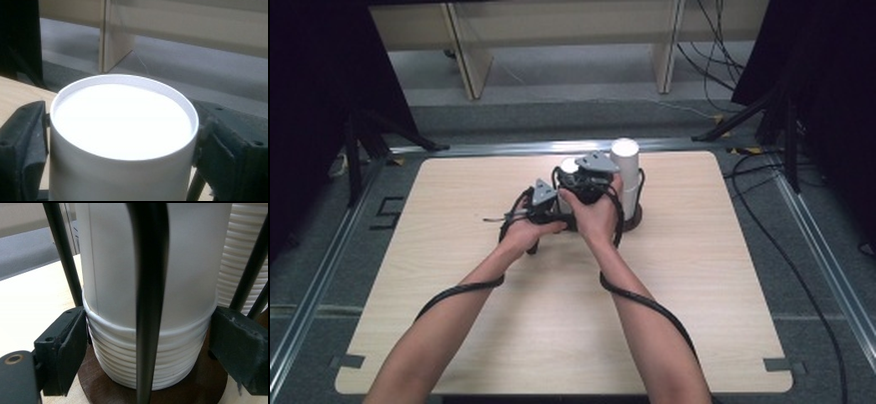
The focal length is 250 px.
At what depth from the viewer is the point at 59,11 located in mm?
1642

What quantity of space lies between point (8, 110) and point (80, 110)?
0.28m

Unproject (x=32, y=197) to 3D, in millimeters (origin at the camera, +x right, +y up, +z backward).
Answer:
(-31, -30, -72)

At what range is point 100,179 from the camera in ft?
0.24

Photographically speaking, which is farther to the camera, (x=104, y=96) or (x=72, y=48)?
(x=72, y=48)

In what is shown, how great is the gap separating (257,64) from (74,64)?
4.560 ft

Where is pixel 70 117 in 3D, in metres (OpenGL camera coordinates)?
(-0.023, -0.006, -0.087)

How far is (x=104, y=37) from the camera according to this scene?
159.7 centimetres

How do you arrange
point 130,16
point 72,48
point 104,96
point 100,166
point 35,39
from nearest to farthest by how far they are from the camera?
1. point 100,166
2. point 104,96
3. point 35,39
4. point 130,16
5. point 72,48

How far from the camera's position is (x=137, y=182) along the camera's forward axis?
74mm

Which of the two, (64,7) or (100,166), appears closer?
(100,166)

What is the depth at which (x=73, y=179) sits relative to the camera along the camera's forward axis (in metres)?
0.08

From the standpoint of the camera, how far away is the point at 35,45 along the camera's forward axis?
1275mm

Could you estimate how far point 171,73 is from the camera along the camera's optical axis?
1797mm

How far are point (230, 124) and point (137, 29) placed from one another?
148.5cm

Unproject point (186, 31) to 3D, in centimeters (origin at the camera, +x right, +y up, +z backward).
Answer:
(28.2, 38.0, -141.5)

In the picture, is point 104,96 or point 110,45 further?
point 110,45

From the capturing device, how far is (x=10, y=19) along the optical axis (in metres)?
1.08

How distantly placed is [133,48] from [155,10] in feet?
1.91

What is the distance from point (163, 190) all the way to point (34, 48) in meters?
1.35

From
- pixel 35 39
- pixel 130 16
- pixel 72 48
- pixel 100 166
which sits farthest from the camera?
pixel 72 48

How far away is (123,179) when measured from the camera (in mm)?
73

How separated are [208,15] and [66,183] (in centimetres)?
140.1
